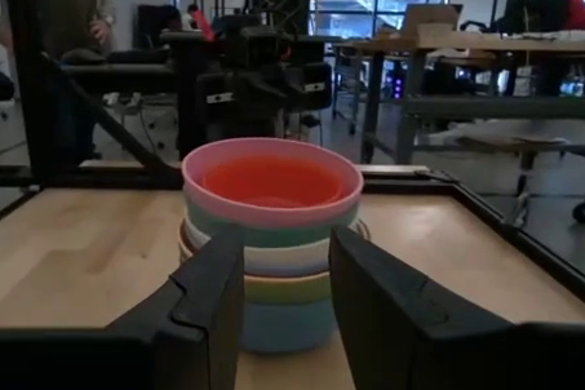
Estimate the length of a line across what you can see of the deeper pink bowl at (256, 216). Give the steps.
Real size ≈ 13.9 cm
Opposite edges: (185, 183), (362, 183)
Apparent size = 362 - 185 = 177 px
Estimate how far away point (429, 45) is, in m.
2.056
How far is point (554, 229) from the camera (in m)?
2.431
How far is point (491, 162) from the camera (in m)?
3.599
